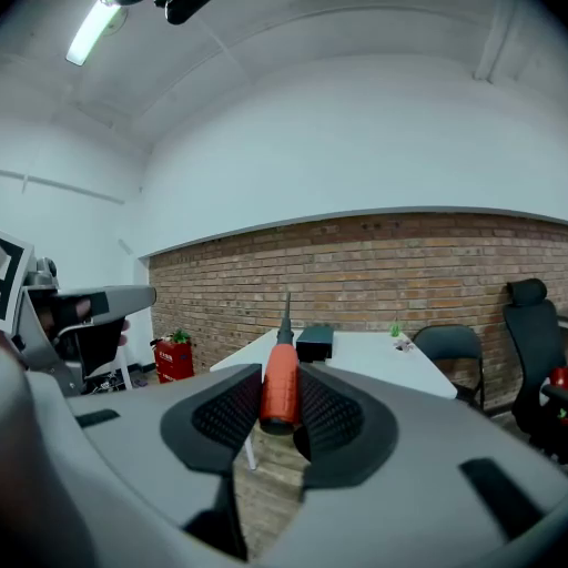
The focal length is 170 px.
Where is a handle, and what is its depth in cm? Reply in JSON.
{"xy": [281, 391], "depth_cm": 9.9}
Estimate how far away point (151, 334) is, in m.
1.734
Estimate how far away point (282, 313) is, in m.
1.074
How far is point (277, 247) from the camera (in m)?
1.087
